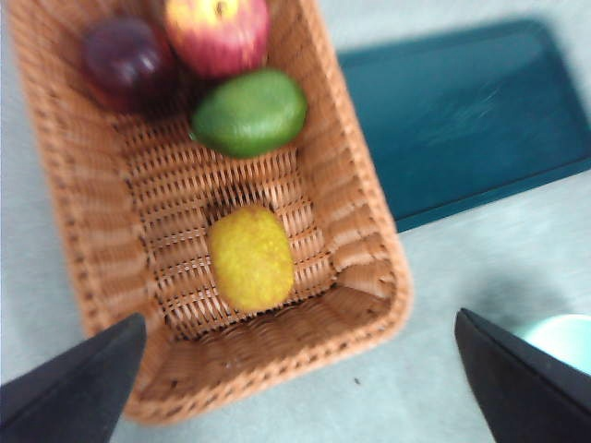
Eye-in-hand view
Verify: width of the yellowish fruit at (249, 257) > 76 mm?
nope
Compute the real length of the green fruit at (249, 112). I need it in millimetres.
81 mm
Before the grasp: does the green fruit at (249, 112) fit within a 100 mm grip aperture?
yep
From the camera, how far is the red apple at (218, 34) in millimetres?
267 mm
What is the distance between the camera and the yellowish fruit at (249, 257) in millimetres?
264 mm
